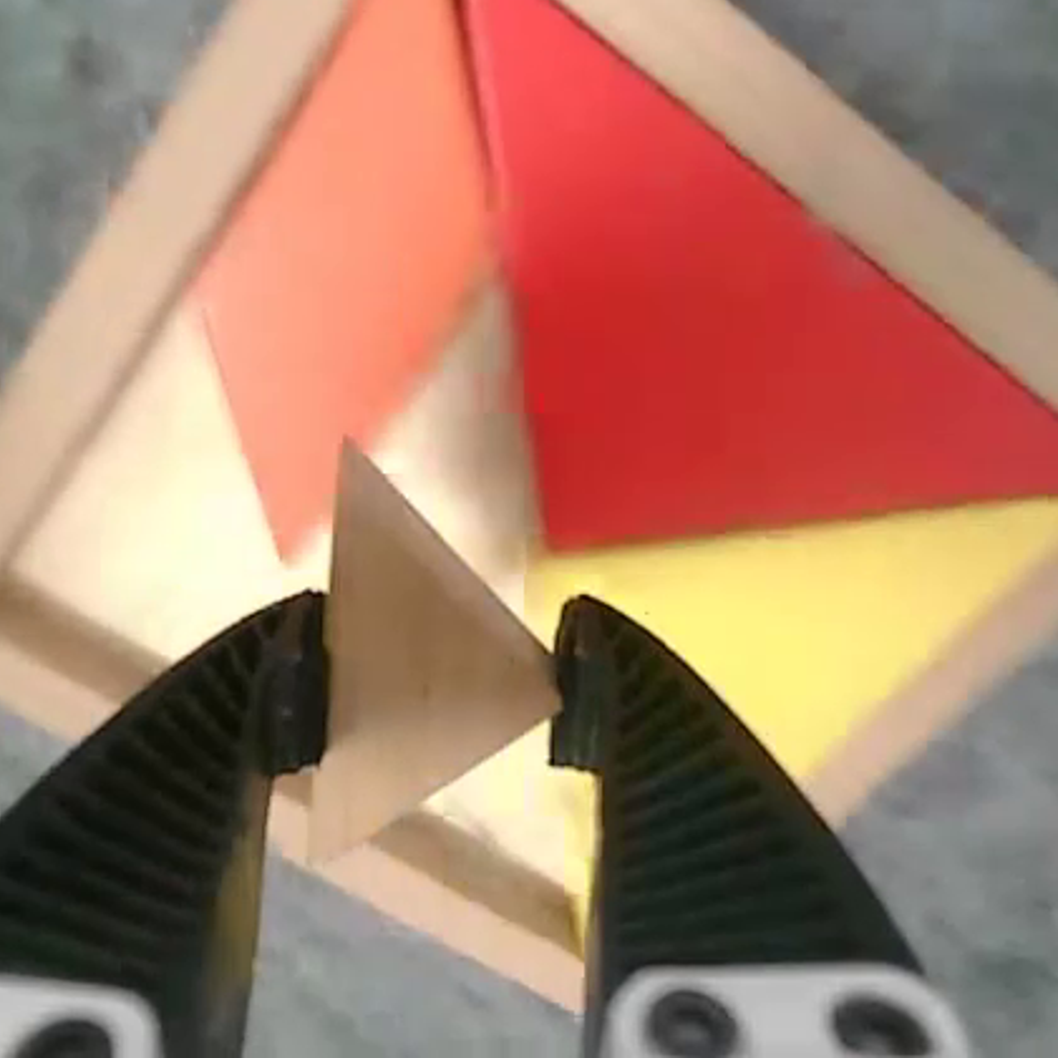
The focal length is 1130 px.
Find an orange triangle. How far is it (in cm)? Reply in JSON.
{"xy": [341, 278], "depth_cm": 13.5}
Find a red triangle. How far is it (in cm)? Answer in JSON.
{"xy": [696, 328], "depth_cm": 13.3}
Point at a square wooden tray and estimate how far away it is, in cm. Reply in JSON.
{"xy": [180, 124], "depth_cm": 12.7}
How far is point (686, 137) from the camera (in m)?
0.12
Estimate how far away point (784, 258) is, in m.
0.13
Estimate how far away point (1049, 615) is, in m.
0.15
